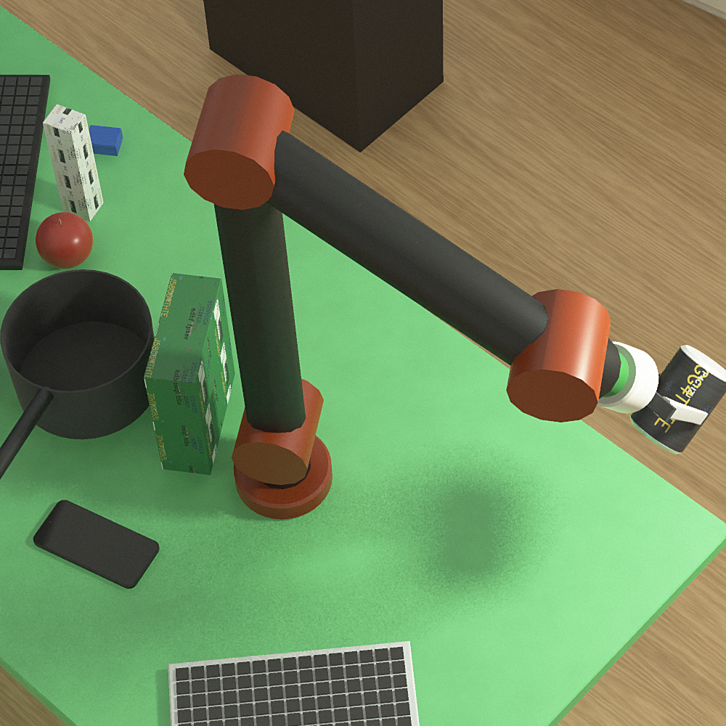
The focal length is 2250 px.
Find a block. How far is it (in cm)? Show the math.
Position in the image: (105, 139)
Endpoints: (103, 153), (106, 126)
Size in the image = √((106 − 103)² + (153 − 126)²) = 27 px
Physical size ≈ 4.1 cm
Depth = focal length × physical size / size in the image = 2250 × 4.1 / 27 = 341.7 cm
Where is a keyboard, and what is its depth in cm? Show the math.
Position in the image: (298, 689)
Endpoints: (169, 694), (414, 683)
Size in the image = √((414 − 169)² + (694 − 683)²) = 245 px
Physical size ≈ 30.1 cm
Depth = focal length × physical size / size in the image = 2250 × 30.1 / 245 = 276.4 cm
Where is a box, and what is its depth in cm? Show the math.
Position in the image: (73, 162)
Endpoints: (53, 166), (93, 158)
Size in the image = √((93 − 53)² + (166 − 158)²) = 41 px
Physical size ≈ 5.8 cm
Depth = focal length × physical size / size in the image = 2250 × 5.8 / 41 = 318.3 cm
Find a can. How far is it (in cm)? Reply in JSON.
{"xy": [686, 388], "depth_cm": 259.0}
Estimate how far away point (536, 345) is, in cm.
235.8
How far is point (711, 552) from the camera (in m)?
2.860
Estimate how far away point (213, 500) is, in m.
2.928
